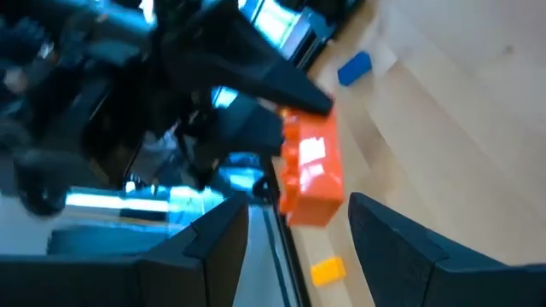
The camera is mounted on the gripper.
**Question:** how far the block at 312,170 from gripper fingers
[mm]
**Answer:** 17 mm

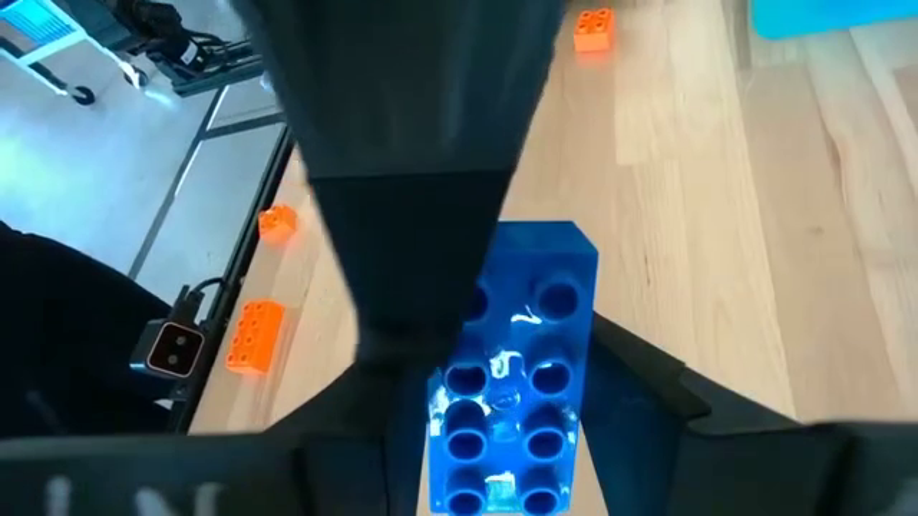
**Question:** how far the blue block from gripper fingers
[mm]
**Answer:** 19 mm

